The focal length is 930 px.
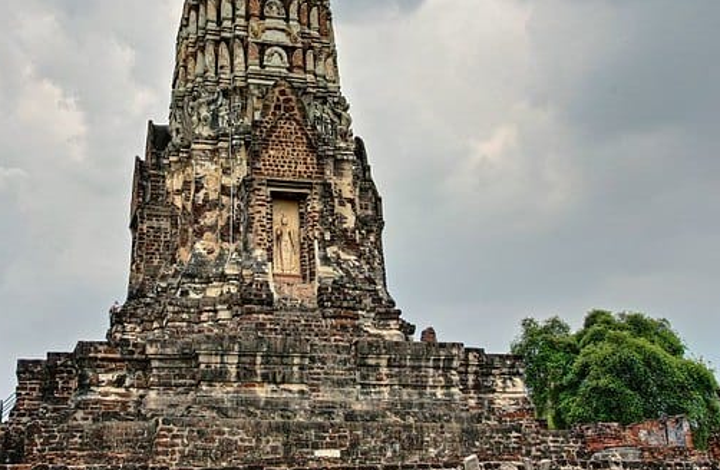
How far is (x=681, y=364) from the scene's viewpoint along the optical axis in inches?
1692

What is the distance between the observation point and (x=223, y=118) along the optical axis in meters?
23.2

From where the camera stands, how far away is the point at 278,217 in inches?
905

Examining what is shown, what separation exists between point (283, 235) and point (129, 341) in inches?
191

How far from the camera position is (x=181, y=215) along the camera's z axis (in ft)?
73.6

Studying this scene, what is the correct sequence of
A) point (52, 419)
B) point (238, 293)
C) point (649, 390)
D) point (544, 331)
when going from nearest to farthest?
point (52, 419) → point (238, 293) → point (649, 390) → point (544, 331)

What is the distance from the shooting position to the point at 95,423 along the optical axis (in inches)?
668

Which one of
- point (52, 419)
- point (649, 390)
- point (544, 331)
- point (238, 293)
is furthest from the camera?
point (544, 331)

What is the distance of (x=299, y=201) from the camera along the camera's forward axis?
23155mm

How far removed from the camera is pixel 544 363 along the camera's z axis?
47.0 m

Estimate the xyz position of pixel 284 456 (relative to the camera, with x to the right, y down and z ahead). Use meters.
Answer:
(-1.40, 4.02, 16.99)

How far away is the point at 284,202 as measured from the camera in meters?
23.1

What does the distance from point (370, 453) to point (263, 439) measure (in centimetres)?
204

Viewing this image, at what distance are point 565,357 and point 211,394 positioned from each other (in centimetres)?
3132

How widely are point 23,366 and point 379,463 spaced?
8655 millimetres

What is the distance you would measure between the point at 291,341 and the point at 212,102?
25.0ft

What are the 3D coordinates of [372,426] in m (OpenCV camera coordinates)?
(0.19, 3.64, 17.97)

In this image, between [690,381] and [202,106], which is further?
[690,381]

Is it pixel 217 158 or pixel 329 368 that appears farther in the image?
pixel 217 158

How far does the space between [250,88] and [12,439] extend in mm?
11001

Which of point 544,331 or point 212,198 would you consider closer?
point 212,198

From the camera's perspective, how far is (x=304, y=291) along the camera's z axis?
22.1m

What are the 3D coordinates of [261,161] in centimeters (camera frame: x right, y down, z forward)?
(-247, -184, 2293)
